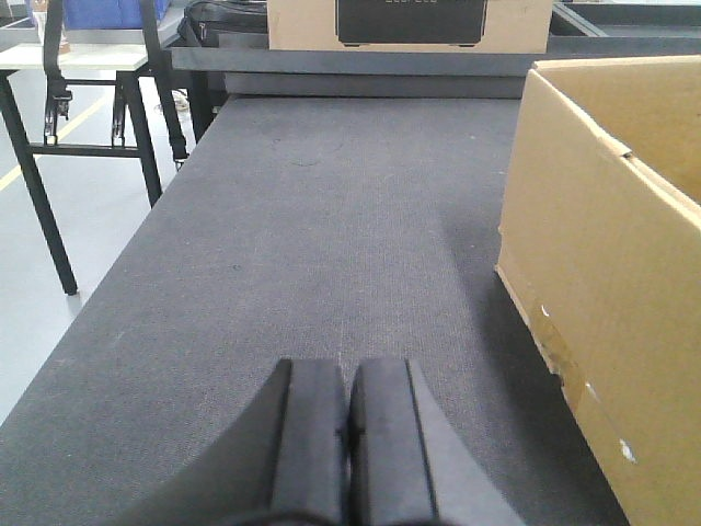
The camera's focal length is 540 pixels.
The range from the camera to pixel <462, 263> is 22 inches.
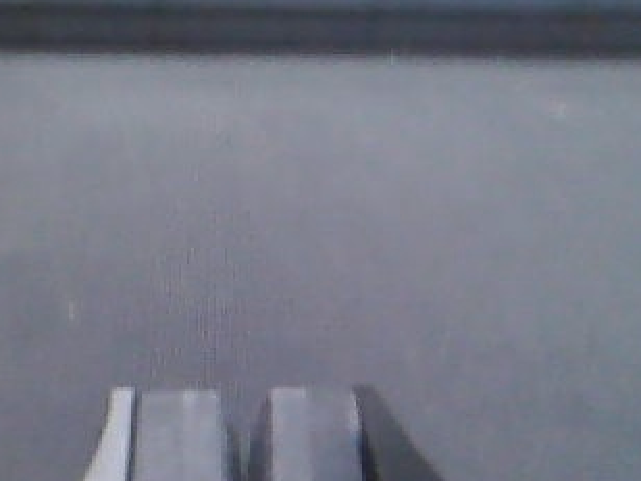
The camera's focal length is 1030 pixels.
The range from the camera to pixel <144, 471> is 4 inches.
